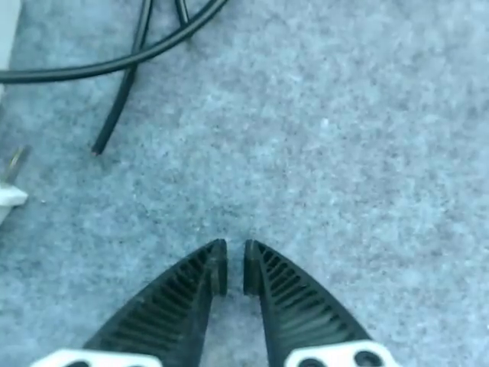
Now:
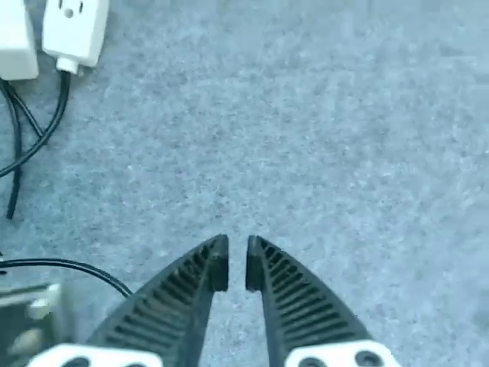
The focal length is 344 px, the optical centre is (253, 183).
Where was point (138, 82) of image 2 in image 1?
out of view
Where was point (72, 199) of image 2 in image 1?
[205, 152]
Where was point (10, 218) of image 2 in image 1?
[98, 152]
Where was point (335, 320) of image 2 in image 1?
on the gripper
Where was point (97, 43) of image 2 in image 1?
out of view
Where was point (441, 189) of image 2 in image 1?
out of view
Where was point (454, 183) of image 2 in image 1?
out of view
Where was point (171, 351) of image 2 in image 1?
on the gripper
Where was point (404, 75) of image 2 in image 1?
out of view
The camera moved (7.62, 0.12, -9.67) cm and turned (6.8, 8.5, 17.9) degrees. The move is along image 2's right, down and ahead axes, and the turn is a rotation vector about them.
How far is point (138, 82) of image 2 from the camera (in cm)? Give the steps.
In image 1: out of view, so can't triangulate
Estimated depth ≈ 22.9 cm
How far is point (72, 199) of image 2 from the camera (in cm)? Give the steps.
In image 1: (205, 152)
Lens distortion: small
With the camera's turn undone = (205, 152) rotated by (-6.8, -8.5, -17.9) degrees = (151, 217)
Disparity in x = 151 − 72 = 79 px
Pixels from centre = 151 − 253 = -102 px
Depth = (focal length × move right − pixels from centre × move ahead) / disparity = (344 × 7.62 − (-102) × (-9.67)) / 79 = (2621.28 − 986.34) / 79 = 1634.94 / 79 = 20.7 cm
